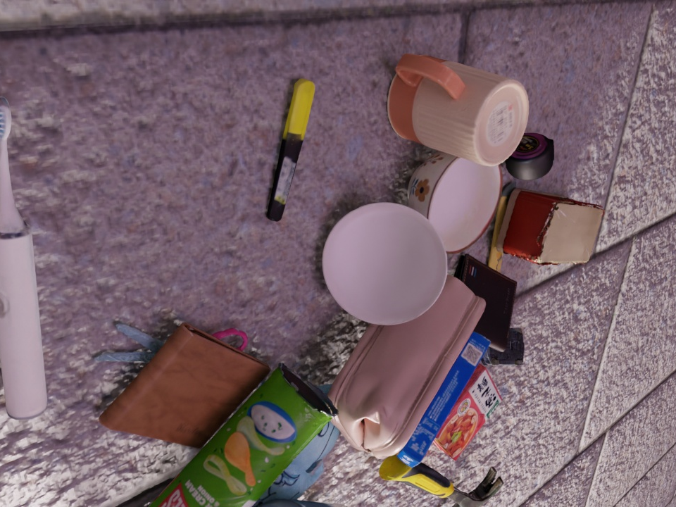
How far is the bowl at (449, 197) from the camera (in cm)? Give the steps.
Endpoints: (449, 154), (449, 253)
True size ≈ 10.3 cm
Size in the image = 253 - 154 = 99 px
Focal length ≈ 650 px
Distance from the camera = focal length × true size / size in the image = 650 × 10.3 / 99 = 67.6 cm
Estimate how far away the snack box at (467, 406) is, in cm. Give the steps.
Endpoints: (491, 376), (444, 453)
True size ≈ 12.6 cm
Size in the image = √((491 - 444)² + (453 - 376)²) = 90 px
Distance from the camera = focal length × true size / size in the image = 650 × 12.6 / 90 = 91.0 cm
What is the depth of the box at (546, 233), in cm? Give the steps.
Endpoints: (494, 227), (600, 227)
True size ≈ 13.8 cm
Size in the image = 600 - 494 = 106 px
Distance from the camera = focal length × true size / size in the image = 650 × 13.8 / 106 = 84.6 cm
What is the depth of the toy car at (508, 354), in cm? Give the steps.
Endpoints: (483, 358), (524, 358)
True size ≈ 5.7 cm
Size in the image = 524 - 483 = 41 px
Distance from the camera = focal length × true size / size in the image = 650 × 5.7 / 41 = 90.4 cm
